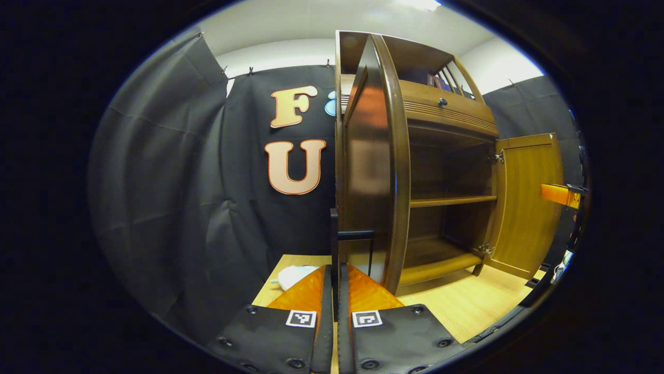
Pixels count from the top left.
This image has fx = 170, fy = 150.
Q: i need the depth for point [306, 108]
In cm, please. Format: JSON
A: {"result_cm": 78.7}
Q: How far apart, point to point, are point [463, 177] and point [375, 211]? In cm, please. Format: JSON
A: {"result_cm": 63.7}
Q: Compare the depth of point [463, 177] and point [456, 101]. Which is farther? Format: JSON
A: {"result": "point [463, 177]"}
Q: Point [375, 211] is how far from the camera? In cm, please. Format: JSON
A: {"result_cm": 16.2}
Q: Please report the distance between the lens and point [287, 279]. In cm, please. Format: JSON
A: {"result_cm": 44.8}
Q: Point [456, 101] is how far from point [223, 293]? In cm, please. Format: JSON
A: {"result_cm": 127.7}
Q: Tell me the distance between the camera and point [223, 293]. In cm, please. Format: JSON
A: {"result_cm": 53.4}
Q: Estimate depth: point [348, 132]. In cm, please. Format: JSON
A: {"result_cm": 32.8}
